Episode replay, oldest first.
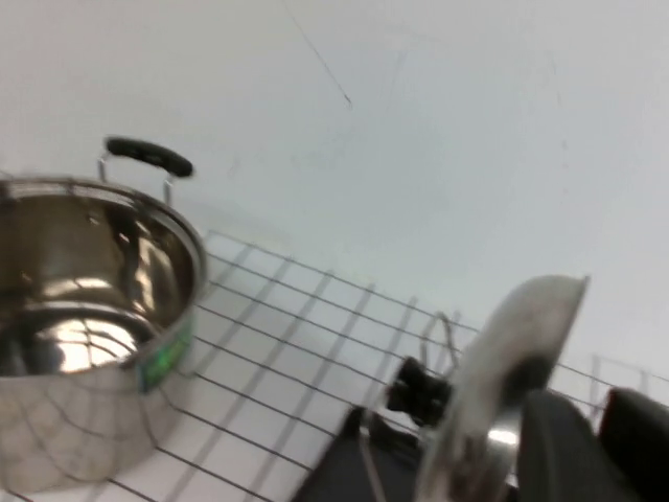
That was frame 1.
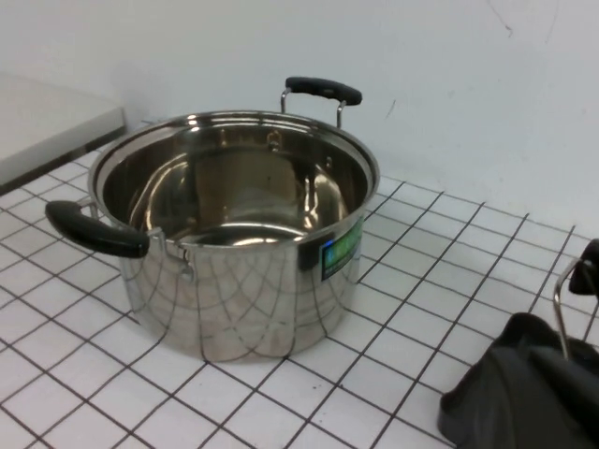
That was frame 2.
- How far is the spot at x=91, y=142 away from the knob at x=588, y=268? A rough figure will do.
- 71 cm.
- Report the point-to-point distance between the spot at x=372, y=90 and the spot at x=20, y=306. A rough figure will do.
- 42 cm.
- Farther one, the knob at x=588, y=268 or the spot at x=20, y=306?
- The spot at x=20, y=306.
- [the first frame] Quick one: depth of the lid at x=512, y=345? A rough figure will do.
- 33 cm.
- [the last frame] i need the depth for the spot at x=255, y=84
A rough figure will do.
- 70 cm.
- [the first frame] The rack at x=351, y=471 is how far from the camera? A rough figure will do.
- 50 cm.
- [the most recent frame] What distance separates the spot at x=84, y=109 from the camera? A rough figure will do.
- 84 cm.
